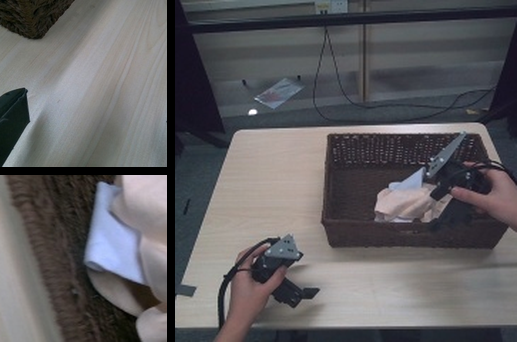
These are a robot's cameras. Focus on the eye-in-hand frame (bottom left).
Input: Is the spot at (157, 319) nearer to the camera than the spot at (0, 178), or the other way round? Format: JSON
Output: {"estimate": "spot at (157, 319)"}
Input: Checking: how far is the spot at (84, 267) from my camera right now? (in cm) A rough figure will do. Format: JSON
Output: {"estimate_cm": 24}
Input: Find the distance between the spot at (21, 278) and the camera. (in cm) A rough figure will do. Format: JSON
Output: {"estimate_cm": 24}
Input: distance camera the spot at (25, 298)
(in cm) A rough figure will do. Format: JSON
Output: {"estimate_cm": 24}
Input: What's the camera's distance to the spot at (122, 307)? (in cm) A rough figure will do. Format: JSON
Output: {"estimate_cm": 22}
Input: Range to the spot at (25, 281)? (in cm) A rough figure will do. Format: JSON
Output: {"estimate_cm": 24}
Input: Could you work out the distance between the spot at (122, 307) and the spot at (21, 278)? (in cm) A rough figure will do. Format: JSON
Output: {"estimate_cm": 9}
Input: How far are the spot at (25, 298) and the spot at (84, 267) from each other? (in cm) A rough figure will do. Format: JSON
Output: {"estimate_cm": 6}
